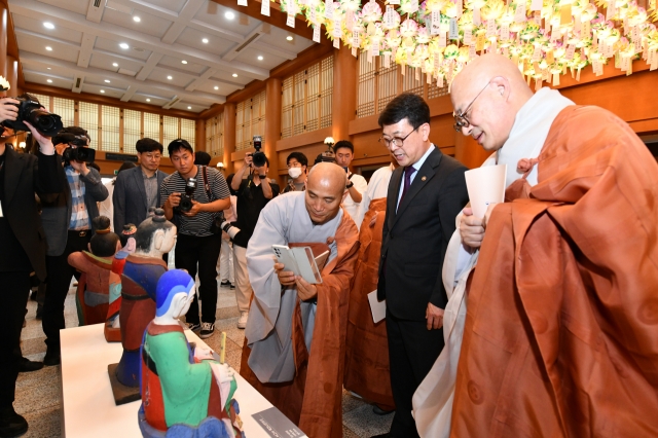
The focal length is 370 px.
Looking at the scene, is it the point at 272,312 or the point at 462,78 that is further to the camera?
the point at 272,312

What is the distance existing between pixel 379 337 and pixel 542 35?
356cm

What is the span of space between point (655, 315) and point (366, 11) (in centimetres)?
373

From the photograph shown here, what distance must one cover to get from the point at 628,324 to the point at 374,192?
1828mm

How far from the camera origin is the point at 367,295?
79.8 inches

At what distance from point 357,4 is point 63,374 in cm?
352

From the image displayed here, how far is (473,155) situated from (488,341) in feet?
15.9

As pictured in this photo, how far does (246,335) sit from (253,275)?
0.31 m

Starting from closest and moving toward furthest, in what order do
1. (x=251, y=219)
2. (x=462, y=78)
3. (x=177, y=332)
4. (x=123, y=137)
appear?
(x=177, y=332), (x=462, y=78), (x=251, y=219), (x=123, y=137)

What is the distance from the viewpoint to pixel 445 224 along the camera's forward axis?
1.42 meters

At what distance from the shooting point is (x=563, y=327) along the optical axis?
32.0 inches

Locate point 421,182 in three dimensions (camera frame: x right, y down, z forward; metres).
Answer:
(0.38, -0.15, 1.51)

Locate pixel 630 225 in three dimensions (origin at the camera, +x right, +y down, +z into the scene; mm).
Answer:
(583, 13, 706)

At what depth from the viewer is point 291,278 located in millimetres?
1541

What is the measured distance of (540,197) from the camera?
834 millimetres

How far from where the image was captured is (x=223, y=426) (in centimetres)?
85

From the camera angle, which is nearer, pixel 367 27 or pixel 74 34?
pixel 367 27

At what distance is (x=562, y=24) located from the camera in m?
3.58

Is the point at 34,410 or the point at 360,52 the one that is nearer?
the point at 34,410

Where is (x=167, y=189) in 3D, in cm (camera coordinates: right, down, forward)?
(-126, -23, 285)

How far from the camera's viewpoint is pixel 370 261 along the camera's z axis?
2.14 metres

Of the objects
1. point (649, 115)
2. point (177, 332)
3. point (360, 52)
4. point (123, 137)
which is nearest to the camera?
point (177, 332)

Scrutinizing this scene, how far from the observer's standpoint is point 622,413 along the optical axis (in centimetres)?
74
